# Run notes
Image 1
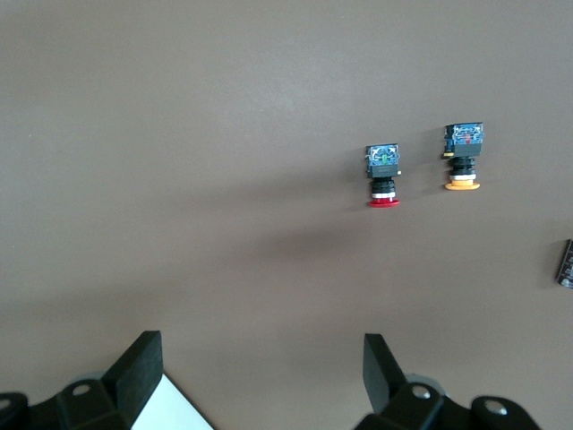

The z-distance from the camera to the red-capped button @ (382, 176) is 43.5 cm.
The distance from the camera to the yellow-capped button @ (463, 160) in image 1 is 42.1 cm.
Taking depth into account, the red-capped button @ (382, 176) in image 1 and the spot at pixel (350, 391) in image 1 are 33.4 cm apart.
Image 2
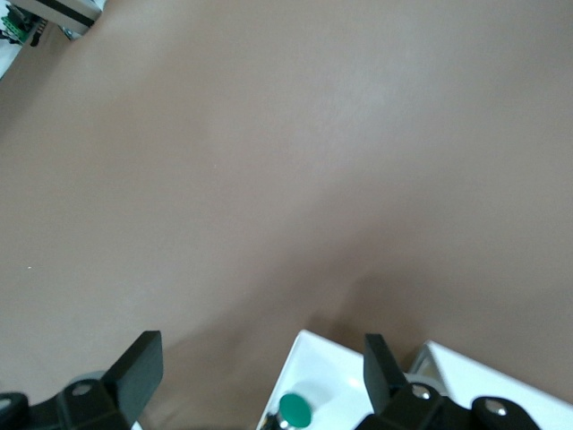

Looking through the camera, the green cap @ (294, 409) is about 36.2 cm away.
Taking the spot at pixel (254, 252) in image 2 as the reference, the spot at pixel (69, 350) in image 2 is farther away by 7.5 cm.
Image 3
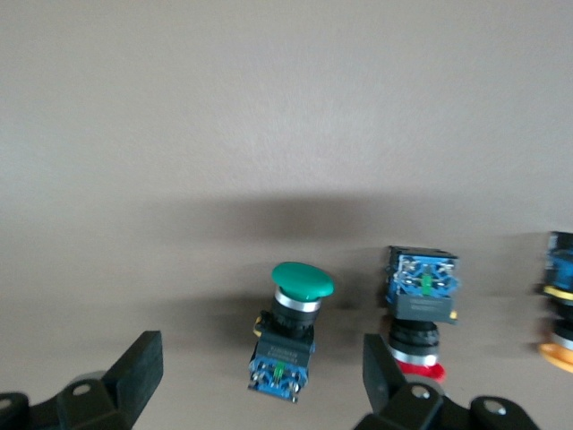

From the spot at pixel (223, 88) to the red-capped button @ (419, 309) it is 17.9 cm.
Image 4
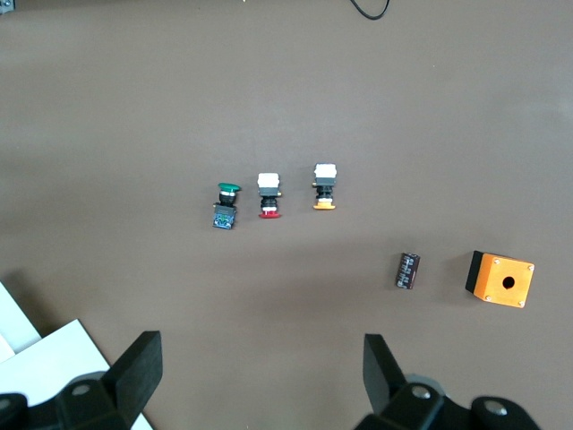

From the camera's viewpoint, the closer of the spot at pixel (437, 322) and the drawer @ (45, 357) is the drawer @ (45, 357).
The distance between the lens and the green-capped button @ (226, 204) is 61.8 cm.
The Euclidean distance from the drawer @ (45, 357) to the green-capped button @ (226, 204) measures 38.1 cm.
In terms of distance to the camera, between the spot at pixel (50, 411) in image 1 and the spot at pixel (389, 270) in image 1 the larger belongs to the spot at pixel (389, 270) in image 1.
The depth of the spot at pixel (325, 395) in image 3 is 23.9 cm.
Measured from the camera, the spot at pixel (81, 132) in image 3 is 22.8 cm away.
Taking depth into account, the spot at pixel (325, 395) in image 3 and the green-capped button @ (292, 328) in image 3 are 7.1 cm apart.
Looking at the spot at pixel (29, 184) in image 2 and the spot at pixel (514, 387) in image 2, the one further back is the spot at pixel (29, 184) in image 2.
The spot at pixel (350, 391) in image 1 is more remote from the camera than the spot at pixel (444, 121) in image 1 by 9.8 cm.
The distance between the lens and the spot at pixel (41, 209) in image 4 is 64.2 cm.
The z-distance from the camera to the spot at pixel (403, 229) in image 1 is 46.8 cm.
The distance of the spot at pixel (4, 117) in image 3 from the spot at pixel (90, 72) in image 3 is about 6.8 cm.
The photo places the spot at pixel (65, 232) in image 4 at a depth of 64.6 cm.
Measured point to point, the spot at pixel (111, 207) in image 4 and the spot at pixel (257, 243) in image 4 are 27.9 cm apart.
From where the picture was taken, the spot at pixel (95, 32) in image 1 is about 42.7 cm away.
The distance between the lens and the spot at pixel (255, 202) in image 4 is 63.7 cm.
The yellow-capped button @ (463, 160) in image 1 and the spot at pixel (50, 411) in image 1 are 44.5 cm apart.
